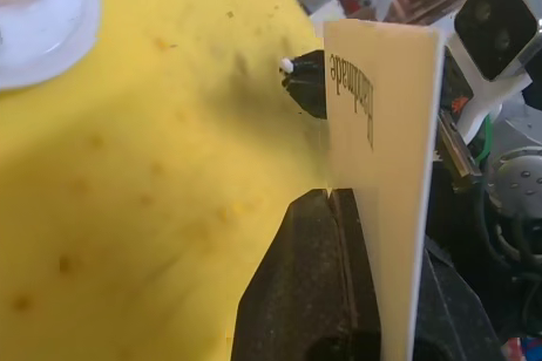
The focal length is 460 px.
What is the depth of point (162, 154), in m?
0.172
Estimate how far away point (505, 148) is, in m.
0.282
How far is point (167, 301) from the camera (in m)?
0.143
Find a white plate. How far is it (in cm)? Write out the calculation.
Pixel: (47, 34)
Edge pixels: (0, 7), (39, 82)
Size in the image = sqrt((39 - 0)**2 + (82 - 7)**2) = 85 px
True size ~ 2.3 cm
Distance from the camera = focal length * true size / size in the image = 460 * 2.3 / 85 = 12.4 cm
